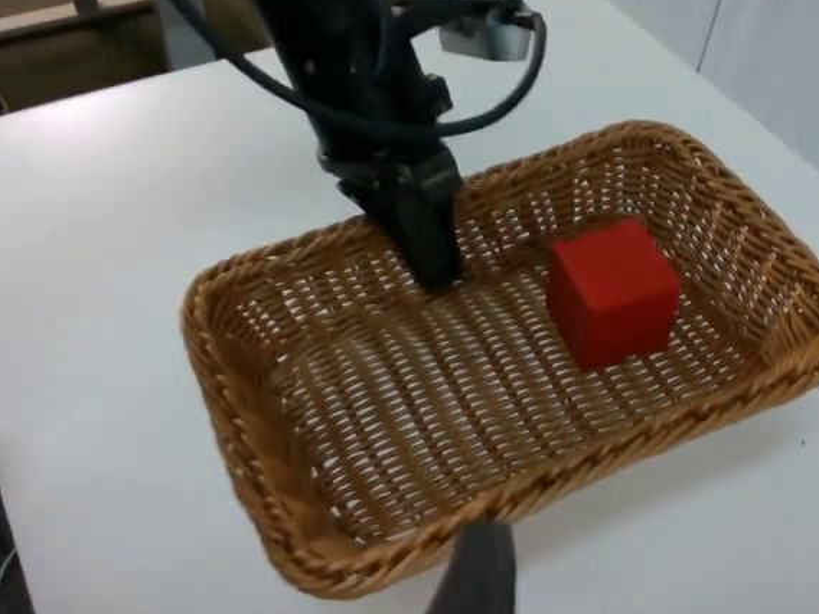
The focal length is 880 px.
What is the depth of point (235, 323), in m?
0.532
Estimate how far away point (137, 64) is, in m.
2.099
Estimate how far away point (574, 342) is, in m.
0.569
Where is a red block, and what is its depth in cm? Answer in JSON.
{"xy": [612, 291], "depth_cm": 53.4}
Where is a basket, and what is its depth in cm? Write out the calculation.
Location: (388, 414)
Edges: (224, 461), (769, 209)
Apparent size = √((769 - 224)² + (461 - 209)²) = 600 px
True size ≈ 35.6 cm
Depth = focal length × true size / apparent size = 880 × 35.6 / 600 = 52.2 cm
